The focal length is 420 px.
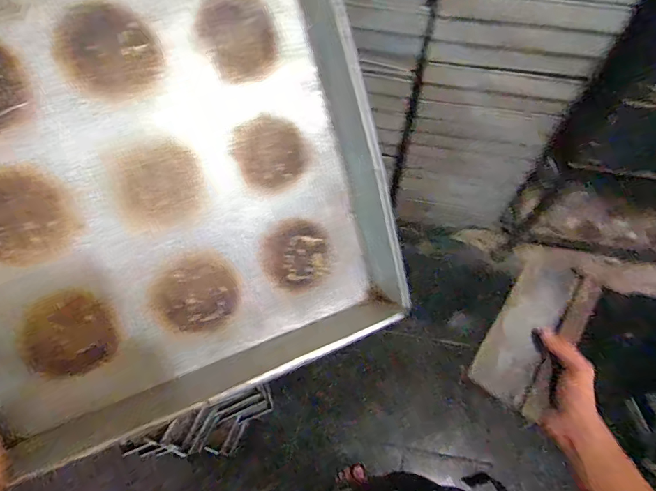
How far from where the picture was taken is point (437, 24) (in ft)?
3.57

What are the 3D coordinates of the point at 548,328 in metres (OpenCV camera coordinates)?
(0.277, 0.104, 0.532)

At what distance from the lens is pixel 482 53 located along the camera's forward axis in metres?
1.12

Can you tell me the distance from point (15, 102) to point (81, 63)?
2.52 inches

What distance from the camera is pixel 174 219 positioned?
0.43 meters

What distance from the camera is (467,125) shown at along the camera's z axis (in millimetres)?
1279

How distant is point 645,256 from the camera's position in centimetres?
144.6

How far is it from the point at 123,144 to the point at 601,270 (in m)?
1.71

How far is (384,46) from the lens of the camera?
1.18 meters

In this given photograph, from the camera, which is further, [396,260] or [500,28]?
[500,28]

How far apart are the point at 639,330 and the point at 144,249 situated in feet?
4.86

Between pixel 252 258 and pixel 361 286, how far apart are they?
135mm

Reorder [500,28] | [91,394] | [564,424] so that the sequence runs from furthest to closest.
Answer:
1. [500,28]
2. [564,424]
3. [91,394]

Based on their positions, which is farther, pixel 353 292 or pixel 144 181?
pixel 353 292

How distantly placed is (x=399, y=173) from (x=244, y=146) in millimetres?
1137

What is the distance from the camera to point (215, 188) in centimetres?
43.6

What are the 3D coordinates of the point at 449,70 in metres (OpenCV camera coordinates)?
(0.340, -0.490, 1.184)

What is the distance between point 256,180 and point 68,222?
0.18 m

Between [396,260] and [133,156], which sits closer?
[133,156]

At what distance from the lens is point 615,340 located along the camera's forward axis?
4.410ft

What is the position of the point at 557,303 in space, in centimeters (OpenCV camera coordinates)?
(29.5, 7.4, 54.1)

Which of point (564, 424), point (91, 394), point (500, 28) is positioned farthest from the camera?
point (500, 28)

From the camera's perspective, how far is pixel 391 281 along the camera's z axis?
0.47m
